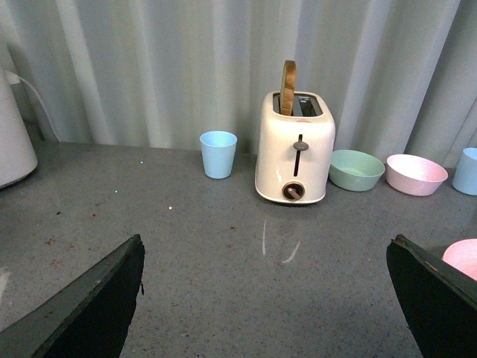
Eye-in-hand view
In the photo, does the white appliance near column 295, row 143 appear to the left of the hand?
no
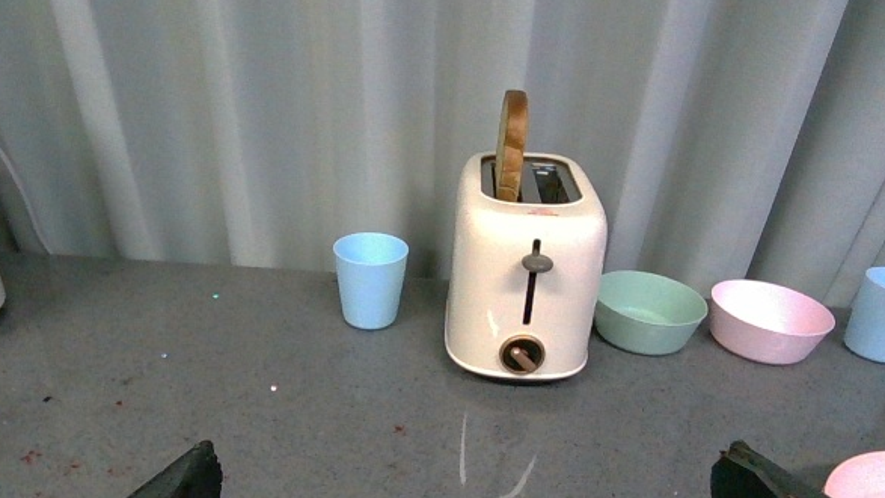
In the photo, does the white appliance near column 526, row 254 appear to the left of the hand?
no
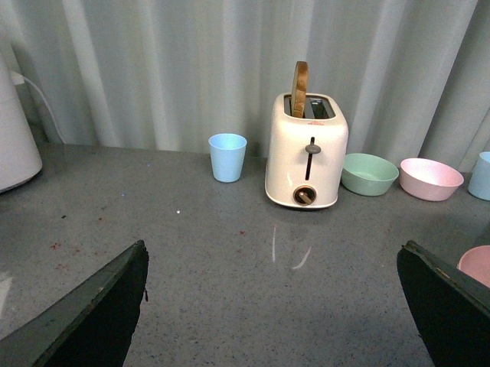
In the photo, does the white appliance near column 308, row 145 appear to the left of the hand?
no
